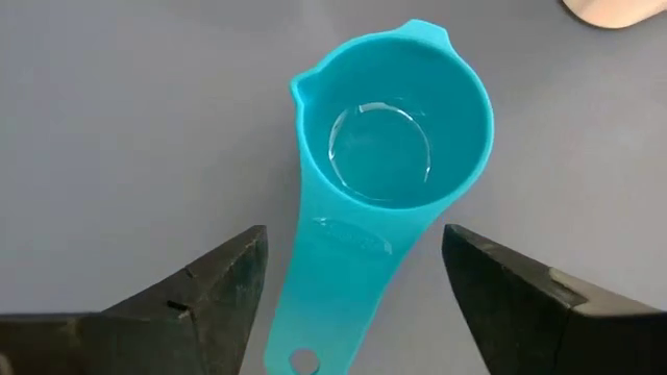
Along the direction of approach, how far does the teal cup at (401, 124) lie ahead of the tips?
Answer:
Only counting the approach direction, the teal cup at (401, 124) is forward of the fingertip plane by 0.054 m.
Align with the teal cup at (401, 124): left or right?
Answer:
To line up with the teal cup at (401, 124), the gripper must shift right.
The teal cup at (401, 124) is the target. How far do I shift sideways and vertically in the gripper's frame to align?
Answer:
To line the gripper up with the teal cup at (401, 124) in its own frame, it should move 0.022 m to the right and 0.030 m up.
